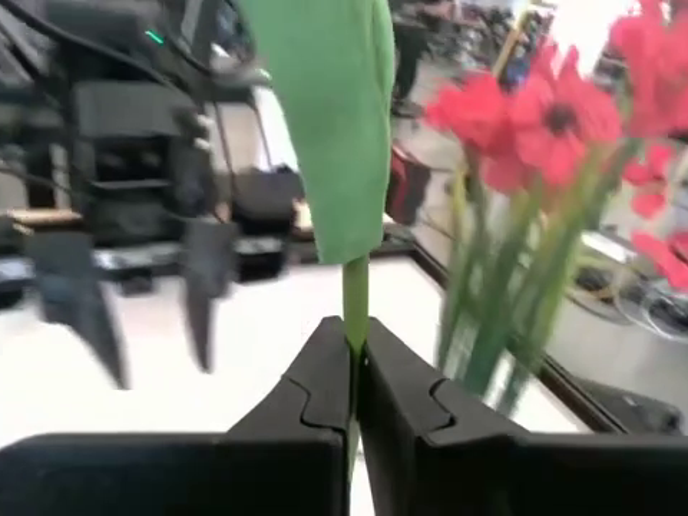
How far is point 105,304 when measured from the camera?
0.213 metres

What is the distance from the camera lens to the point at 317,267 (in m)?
0.669

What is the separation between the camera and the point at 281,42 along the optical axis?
0.242 feet

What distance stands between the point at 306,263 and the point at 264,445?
0.635m

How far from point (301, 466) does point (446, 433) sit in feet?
0.100

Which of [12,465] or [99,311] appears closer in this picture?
[12,465]

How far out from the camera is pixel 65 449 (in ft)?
0.106

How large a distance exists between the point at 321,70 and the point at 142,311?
0.488 m

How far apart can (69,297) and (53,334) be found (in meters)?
0.289

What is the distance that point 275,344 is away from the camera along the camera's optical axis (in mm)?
511

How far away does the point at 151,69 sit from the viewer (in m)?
0.244

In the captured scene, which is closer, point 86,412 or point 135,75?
point 135,75

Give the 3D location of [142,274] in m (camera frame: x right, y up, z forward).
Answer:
(-0.112, -0.009, 0.249)

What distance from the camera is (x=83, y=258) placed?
0.694 ft

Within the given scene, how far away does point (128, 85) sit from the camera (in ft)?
0.731

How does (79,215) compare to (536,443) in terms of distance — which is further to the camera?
(79,215)

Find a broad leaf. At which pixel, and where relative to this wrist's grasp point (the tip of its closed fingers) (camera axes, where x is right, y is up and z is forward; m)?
[326,129], offset (-0.005, 0.042, -0.028)

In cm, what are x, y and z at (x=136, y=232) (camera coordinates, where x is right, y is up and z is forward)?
(-11.1, 1.3, 23.9)
